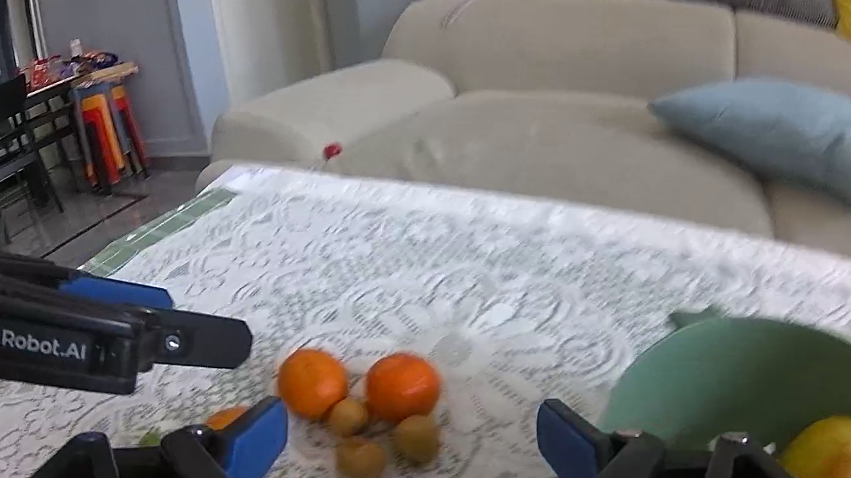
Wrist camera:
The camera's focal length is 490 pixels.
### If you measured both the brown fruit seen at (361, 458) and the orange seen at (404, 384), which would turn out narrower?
brown fruit

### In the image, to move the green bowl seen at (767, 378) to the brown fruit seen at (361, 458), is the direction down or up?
down

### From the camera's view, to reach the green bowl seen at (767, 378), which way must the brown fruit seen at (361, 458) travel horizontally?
right

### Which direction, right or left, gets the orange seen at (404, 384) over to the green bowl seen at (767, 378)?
right

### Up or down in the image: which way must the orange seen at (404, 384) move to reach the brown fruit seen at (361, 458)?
down

